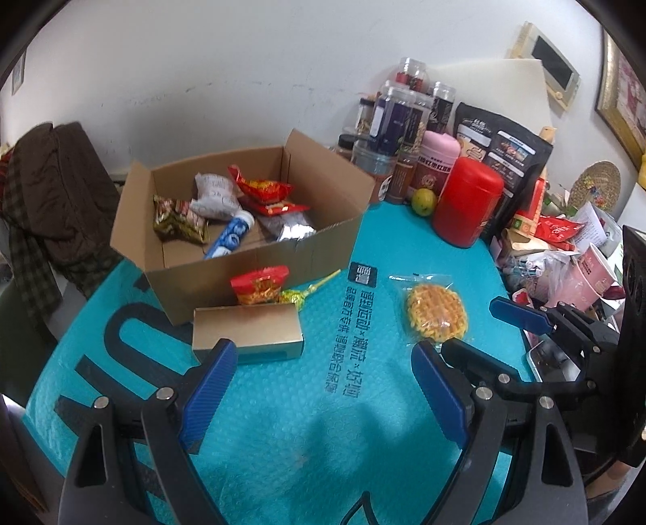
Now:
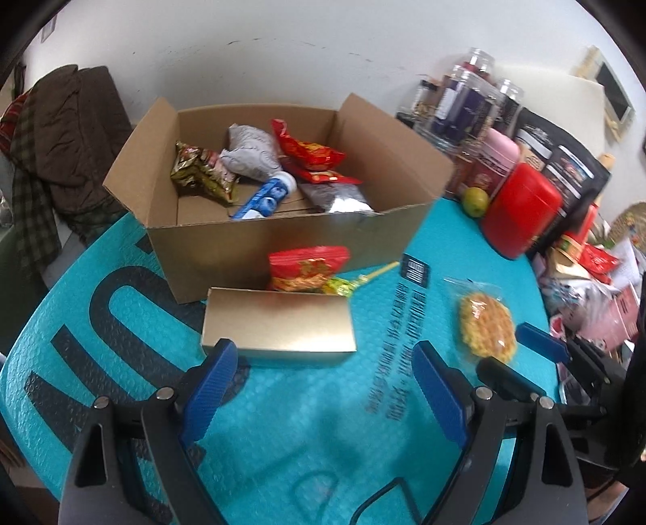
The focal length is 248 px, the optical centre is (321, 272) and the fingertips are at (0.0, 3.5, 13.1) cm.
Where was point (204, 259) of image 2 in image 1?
[189, 290]
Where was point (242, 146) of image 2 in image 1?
[206, 194]
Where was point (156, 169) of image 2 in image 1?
[143, 223]
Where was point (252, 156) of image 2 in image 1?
[215, 201]
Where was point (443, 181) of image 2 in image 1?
[367, 199]
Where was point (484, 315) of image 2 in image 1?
[428, 302]
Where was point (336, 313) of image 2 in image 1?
[289, 316]
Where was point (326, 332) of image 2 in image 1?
[280, 331]
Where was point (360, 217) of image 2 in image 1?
[295, 242]
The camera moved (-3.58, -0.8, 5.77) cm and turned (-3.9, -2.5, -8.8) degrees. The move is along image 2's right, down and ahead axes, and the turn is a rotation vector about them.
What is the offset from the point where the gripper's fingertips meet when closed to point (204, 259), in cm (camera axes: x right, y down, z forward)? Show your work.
Match in image 1: (189, 290)
Lens distortion: too large to triangulate
Estimated depth ≈ 14.9 cm
Right of the camera ≈ -7.7 cm
Down from the camera ≈ -0.9 cm
From the fingertips = (right, down, depth) - fingertips = (-7.7, -0.9, 14.9) - (0.0, 3.5, 13.1) = (-7.7, -4.4, 1.8) cm
Between the fingers? no
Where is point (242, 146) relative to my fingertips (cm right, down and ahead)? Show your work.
Match in image 1: (206, 194)
Lens distortion: too large to triangulate
Estimated depth ≈ 24.2 cm
Right of the camera ≈ -8.9 cm
Down from the camera ≈ -14.2 cm
From the fingertips = (right, down, depth) - fingertips = (-8.9, -14.2, 24.2) - (0.0, 3.5, 13.1) = (-8.9, -17.7, 11.1) cm
Between the fingers? no
